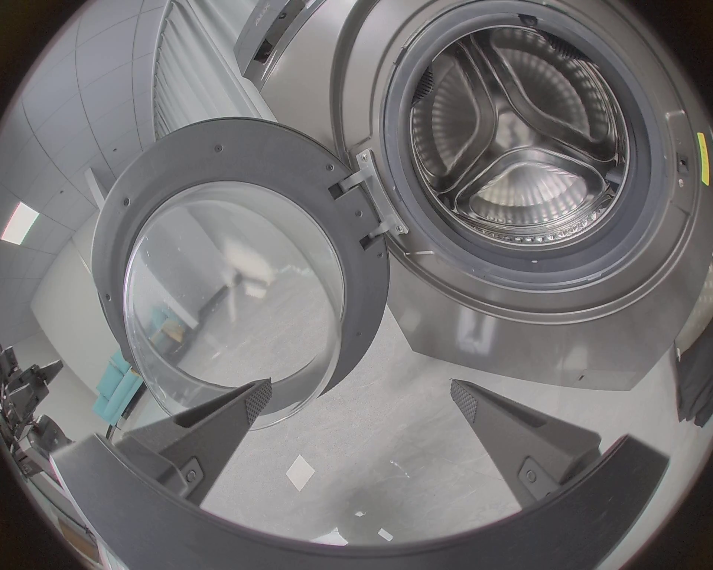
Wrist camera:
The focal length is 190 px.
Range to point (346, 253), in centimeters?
Estimated at 26.3 cm.
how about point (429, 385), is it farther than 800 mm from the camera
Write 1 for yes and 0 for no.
0
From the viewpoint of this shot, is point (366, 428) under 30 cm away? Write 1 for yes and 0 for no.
0
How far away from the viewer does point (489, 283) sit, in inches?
9.8 in, roughly.
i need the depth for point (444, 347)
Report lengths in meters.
Roughly 0.436 m.
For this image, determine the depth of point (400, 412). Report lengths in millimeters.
About 450 mm.
